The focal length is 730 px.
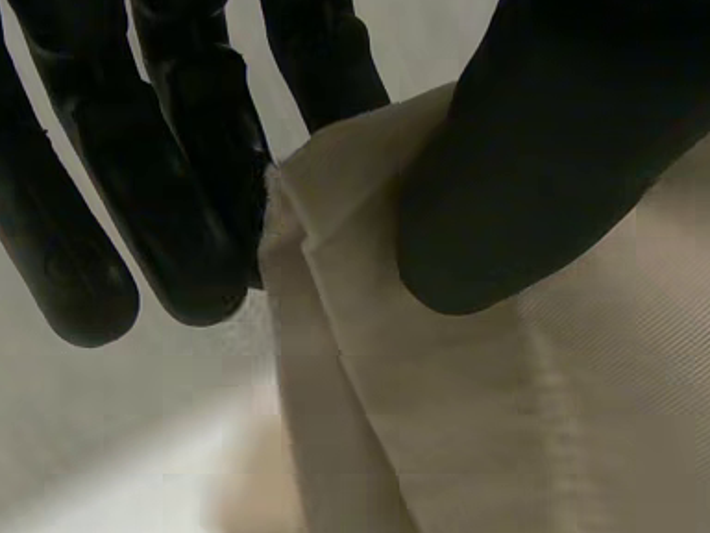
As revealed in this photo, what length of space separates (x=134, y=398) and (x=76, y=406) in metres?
0.055

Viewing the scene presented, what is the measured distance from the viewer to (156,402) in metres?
0.698

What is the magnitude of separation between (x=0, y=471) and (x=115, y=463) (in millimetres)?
106

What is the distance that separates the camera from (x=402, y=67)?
0.812m

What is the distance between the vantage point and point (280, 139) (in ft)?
2.474

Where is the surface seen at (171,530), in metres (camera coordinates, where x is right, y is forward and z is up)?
(-0.141, 0.533, -0.203)

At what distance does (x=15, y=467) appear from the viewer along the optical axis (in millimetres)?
639

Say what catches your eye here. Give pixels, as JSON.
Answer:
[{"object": "folded cloth", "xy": [577, 495]}]

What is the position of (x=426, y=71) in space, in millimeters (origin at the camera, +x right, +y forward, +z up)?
(76, 826, 212)

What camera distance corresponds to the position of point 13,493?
63.8 centimetres

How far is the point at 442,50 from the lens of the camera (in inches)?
32.87

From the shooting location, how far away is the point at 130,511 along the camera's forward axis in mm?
586

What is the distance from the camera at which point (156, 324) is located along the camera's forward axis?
0.697 metres
